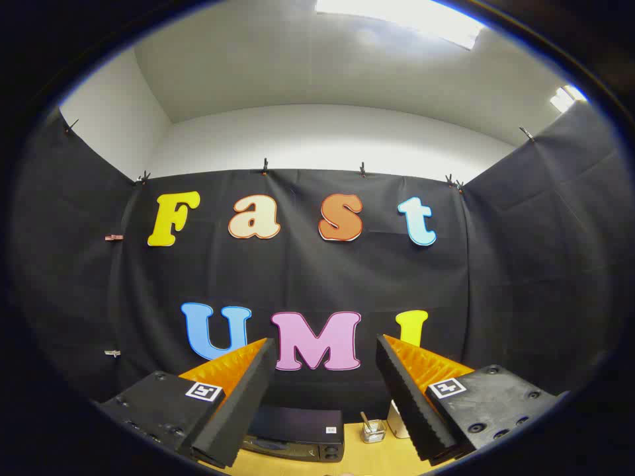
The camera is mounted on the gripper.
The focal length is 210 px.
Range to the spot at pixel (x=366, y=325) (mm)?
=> 725 mm
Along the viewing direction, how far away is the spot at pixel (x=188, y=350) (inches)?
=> 26.5 in
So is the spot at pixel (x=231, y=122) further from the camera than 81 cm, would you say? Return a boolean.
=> true
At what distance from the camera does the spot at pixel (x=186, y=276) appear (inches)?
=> 30.6 in
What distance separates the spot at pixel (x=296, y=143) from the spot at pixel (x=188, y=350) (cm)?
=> 133.4 cm
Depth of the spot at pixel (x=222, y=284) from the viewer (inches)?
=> 30.5 in
